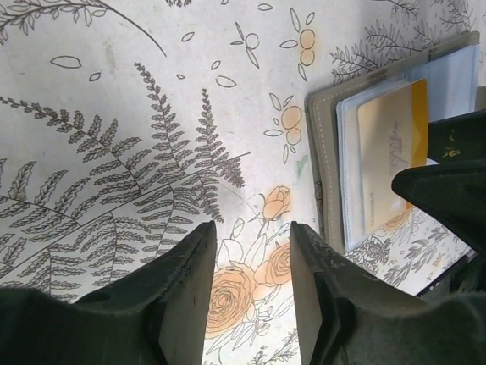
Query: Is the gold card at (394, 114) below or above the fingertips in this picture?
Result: The gold card at (394, 114) appears above the fingertips in the picture.
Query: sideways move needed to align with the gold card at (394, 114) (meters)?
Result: Roughly 0.078 meters to the right.
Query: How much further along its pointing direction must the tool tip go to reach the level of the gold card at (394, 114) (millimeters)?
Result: Roughly 82 millimeters.
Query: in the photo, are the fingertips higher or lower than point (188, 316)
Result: In the photo, the fingertips appear higher than point (188, 316).
